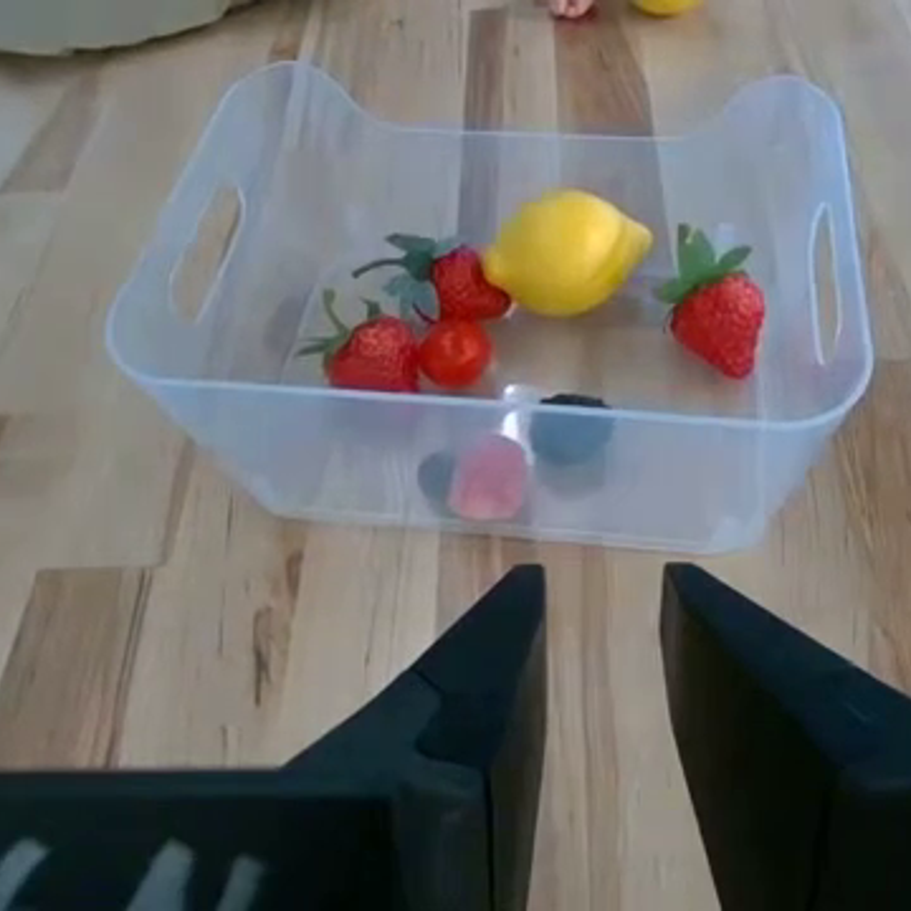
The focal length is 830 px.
[request] Edge to edge, how wide is the yellow lemon at <568, 254>?
A: 1cm
B: 4cm
C: 2cm
[reply] B: 4cm
[request] I want to know how far the yellow lemon at <568, 254> is from the camera.
A: 43cm
B: 28cm
[reply] B: 28cm
